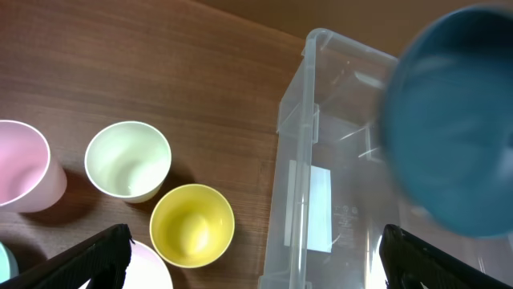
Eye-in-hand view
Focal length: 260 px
Looking at this frame, should the TCP go left to align with the container at (339,199)?
(A) Yes
(B) No
(B)

How much left-right adjustment before the fingers are lined up with the yellow cup?
(A) 76 millimetres to the left
(B) 76 millimetres to the right
(A)

How much approach distance remains between the fingertips and the yellow cup?
(A) 350 millimetres
(B) 169 millimetres
(B)

